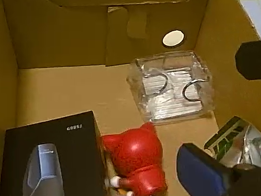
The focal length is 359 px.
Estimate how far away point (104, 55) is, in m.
0.390
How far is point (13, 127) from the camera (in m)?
0.333
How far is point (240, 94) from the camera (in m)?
0.294
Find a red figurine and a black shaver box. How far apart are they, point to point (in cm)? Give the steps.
Red figurine: pixel (134, 165), depth ≈ 29.1 cm
Black shaver box: pixel (53, 179), depth ≈ 24.9 cm
Difference in the image plane ≈ 6.6 cm
Depth difference = 29.1 - 24.9 = 4.2 cm
Straight-line distance = sqrt(difference in the image plane^2 + depth difference^2) = sqrt(6.6^2 + 4.2^2) = 7.8 cm
